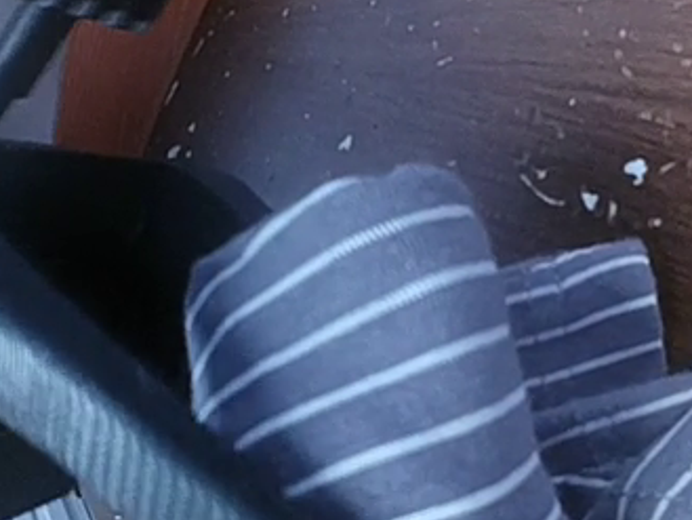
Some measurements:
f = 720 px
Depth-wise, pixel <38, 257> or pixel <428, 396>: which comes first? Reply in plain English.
Comparing pixel <38, 257> and pixel <428, 396>, the smaller distance from the camera belongs to pixel <428, 396>.
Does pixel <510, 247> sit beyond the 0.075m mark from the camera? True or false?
True.
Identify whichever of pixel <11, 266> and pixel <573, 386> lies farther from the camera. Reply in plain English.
Comparing how far pixel <11, 266> and pixel <573, 386> are from the camera, the farther is pixel <573, 386>.
